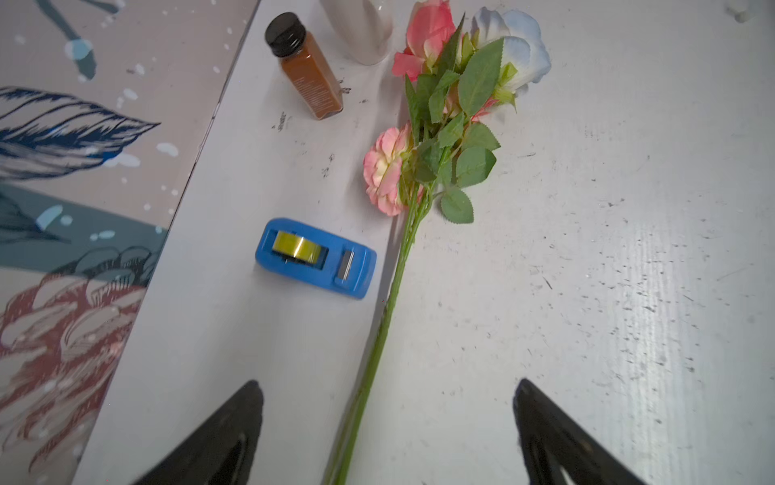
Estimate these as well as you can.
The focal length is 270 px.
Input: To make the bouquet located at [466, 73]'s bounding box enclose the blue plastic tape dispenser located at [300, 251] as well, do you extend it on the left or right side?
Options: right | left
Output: left
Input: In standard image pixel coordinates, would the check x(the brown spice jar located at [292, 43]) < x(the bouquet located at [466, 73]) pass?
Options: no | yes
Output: yes
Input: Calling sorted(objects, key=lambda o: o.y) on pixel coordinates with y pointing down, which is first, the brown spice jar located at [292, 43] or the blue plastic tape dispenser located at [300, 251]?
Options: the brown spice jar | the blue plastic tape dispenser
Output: the brown spice jar
